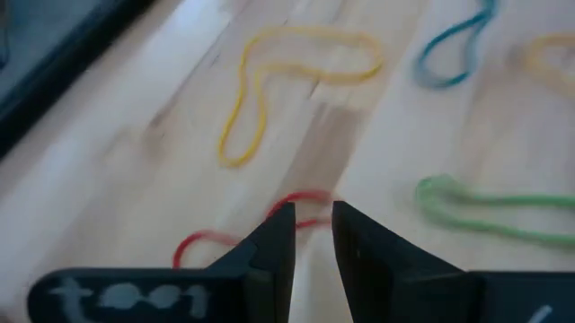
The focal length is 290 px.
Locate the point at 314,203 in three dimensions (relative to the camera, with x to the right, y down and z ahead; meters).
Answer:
(0.012, 0.019, 0.143)

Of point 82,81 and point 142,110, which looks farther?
point 82,81

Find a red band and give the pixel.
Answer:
[305, 196]

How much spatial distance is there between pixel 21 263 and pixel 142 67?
0.485 feet

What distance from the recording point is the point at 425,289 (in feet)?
0.156

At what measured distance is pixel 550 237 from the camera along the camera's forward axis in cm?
11.5

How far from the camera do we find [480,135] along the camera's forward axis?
140 mm

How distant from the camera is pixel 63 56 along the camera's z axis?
8.80 inches

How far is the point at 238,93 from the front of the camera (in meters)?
0.186

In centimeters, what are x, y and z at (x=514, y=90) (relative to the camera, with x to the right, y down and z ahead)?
(11.5, -3.8, 14.7)

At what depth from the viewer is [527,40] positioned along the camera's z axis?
158 millimetres

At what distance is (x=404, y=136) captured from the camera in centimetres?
14.8

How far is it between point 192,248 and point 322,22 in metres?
0.167

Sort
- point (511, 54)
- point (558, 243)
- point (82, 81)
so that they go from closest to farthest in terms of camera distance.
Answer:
point (558, 243)
point (511, 54)
point (82, 81)

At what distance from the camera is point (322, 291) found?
0.124 meters

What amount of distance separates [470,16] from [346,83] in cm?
8.7

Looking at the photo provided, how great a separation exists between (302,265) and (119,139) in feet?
0.480

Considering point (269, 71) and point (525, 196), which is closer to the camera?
point (525, 196)
